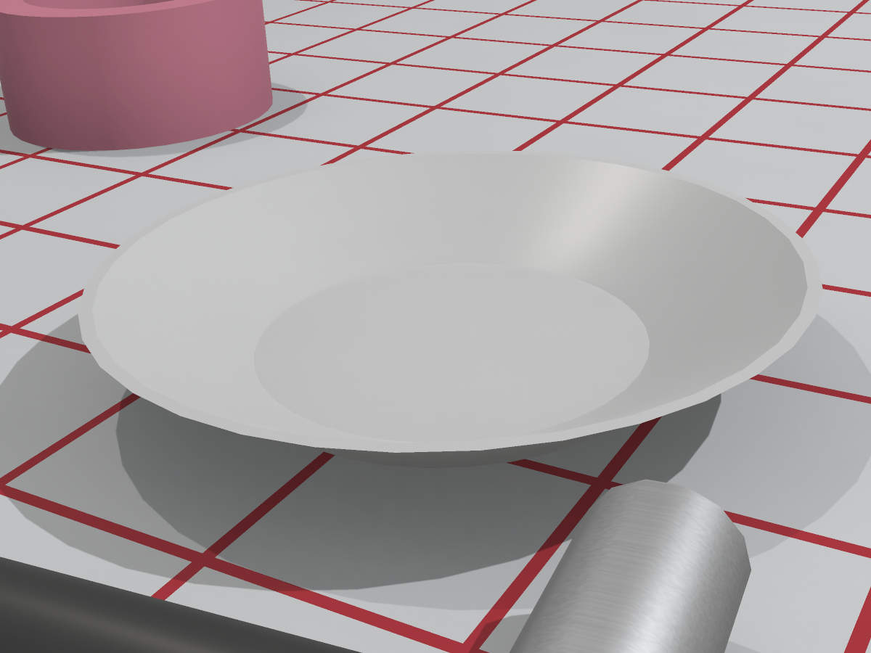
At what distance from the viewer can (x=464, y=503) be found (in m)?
0.231

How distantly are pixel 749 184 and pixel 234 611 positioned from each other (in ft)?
0.777

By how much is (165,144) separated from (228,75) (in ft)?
0.114

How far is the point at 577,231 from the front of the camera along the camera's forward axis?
323 mm

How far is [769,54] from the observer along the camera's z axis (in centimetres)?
52.5

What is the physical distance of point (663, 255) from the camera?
30.4cm

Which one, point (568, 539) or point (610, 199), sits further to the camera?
point (610, 199)

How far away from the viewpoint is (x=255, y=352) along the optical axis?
283mm

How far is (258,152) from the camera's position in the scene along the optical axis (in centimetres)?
43.4

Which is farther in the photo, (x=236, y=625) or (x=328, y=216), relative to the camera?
(x=328, y=216)

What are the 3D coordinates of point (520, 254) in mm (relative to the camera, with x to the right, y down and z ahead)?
(22, -19, 323)

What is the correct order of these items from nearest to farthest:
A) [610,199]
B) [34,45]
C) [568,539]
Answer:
[568,539]
[610,199]
[34,45]

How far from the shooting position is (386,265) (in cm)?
32.3

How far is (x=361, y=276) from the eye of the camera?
320 millimetres

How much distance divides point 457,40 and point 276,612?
41.5cm

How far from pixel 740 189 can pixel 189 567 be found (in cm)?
22.6

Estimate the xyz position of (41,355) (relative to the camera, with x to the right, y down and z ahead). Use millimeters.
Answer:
(-95, 7, 296)

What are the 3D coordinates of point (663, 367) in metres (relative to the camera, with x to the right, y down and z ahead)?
(0.049, 0.009, 0.262)

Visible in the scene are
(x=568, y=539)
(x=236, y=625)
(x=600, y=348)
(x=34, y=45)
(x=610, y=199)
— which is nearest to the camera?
(x=236, y=625)

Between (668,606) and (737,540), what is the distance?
2.5 cm

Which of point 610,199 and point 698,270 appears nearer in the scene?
point 698,270

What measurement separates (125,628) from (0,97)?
16.06 inches

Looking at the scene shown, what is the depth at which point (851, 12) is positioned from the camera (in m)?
0.589
